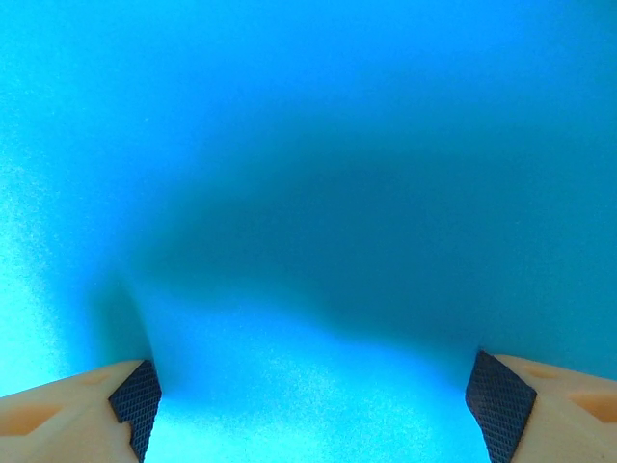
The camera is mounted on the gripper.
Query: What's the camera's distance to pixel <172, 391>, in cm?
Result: around 9.5 cm
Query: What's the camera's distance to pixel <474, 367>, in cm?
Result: around 9.2 cm
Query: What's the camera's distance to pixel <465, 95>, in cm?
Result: around 6.9 cm
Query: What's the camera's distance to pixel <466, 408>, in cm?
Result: around 9.8 cm
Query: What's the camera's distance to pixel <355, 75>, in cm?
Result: around 6.7 cm
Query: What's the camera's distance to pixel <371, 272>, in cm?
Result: around 8.3 cm
